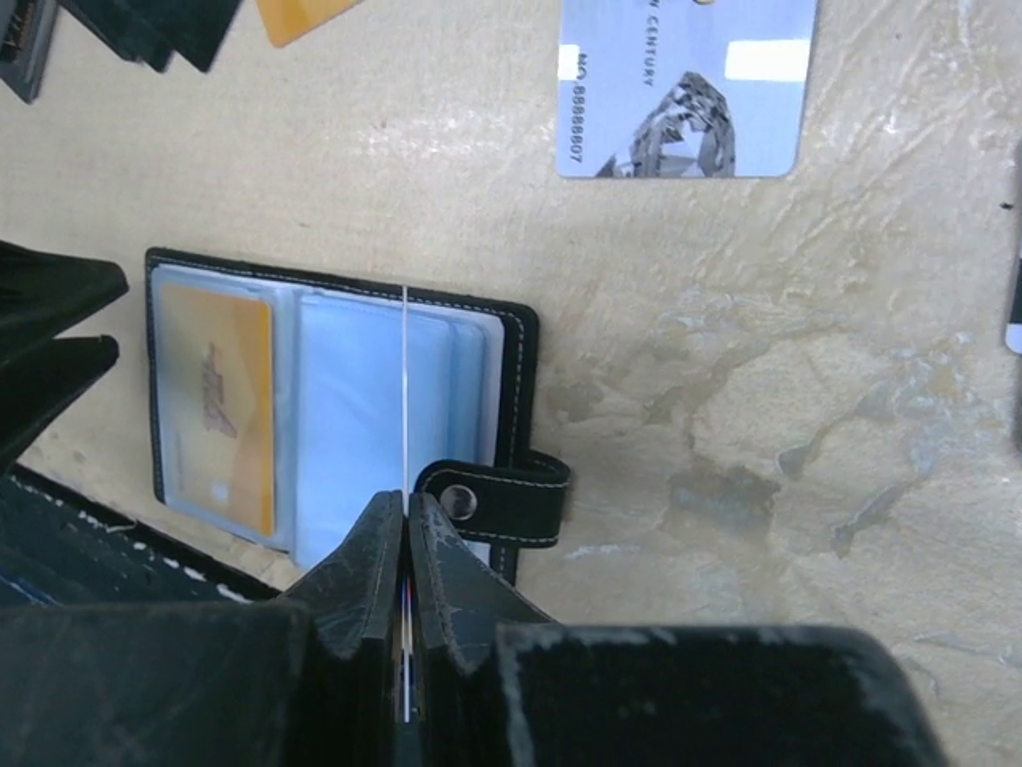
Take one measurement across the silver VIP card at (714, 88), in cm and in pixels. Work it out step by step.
True span: about 5.4 cm
Endpoints: (559, 88), (805, 88)
Span in pixels = 805 - 559 = 246 px
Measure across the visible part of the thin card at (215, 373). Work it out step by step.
True span: about 8.3 cm
Endpoints: (214, 292), (217, 513)
Span in pixels = sqrt((217 - 214)^2 + (513 - 292)^2) = 221 px
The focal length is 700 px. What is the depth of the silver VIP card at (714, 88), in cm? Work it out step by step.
Distance = focal length * true span / span in pixels = 700 * 5.4 / 246 = 15.4 cm
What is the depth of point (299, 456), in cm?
23.2
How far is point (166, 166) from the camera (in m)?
0.247
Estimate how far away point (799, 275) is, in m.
0.154
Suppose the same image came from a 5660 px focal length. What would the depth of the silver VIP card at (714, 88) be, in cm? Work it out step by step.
Distance = focal length * true span / span in pixels = 5660 * 5.4 / 246 = 124.2 cm
